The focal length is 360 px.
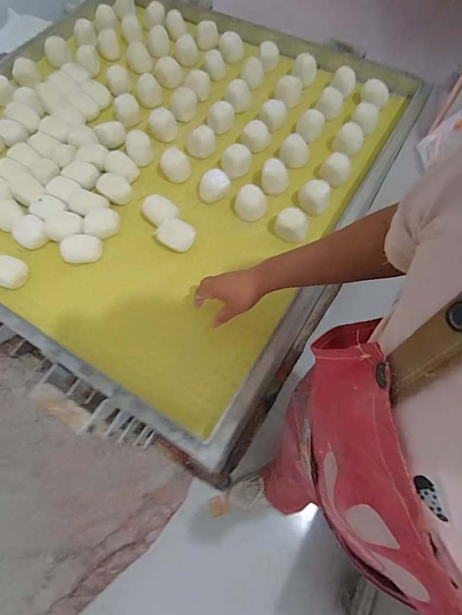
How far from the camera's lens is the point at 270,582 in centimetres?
138.3

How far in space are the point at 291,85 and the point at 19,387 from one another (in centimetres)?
139.7

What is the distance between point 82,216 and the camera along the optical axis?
73.6cm

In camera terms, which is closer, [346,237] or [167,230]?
[346,237]

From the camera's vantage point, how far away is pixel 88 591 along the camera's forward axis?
3.828 feet

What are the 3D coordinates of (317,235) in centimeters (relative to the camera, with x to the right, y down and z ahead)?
(18.6, -15.7, 78.1)

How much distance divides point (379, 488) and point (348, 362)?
0.100 metres

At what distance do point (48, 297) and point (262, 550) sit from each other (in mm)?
1325

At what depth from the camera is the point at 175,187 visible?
799 mm

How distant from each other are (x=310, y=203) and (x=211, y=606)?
143.4cm

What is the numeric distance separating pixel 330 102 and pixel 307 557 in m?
1.575

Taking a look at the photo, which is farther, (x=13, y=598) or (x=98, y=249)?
(x=13, y=598)

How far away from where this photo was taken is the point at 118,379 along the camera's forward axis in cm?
62.2

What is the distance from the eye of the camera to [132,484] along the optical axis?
1.296m

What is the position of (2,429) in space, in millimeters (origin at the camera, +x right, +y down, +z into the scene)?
(-862, 459, 1352)

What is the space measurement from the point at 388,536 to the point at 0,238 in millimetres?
827

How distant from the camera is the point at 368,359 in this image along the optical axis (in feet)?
0.941

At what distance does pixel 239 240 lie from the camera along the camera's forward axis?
2.461ft

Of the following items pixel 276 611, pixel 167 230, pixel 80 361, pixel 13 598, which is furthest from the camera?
pixel 276 611

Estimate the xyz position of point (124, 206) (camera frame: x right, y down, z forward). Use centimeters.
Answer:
(-23.3, -22.2, 77.6)

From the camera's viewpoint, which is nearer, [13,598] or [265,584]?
[13,598]

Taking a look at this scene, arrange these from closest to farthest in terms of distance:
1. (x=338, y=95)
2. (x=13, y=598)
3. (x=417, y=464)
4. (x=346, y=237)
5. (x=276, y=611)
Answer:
(x=417, y=464) → (x=346, y=237) → (x=338, y=95) → (x=13, y=598) → (x=276, y=611)

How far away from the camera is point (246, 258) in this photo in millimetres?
734
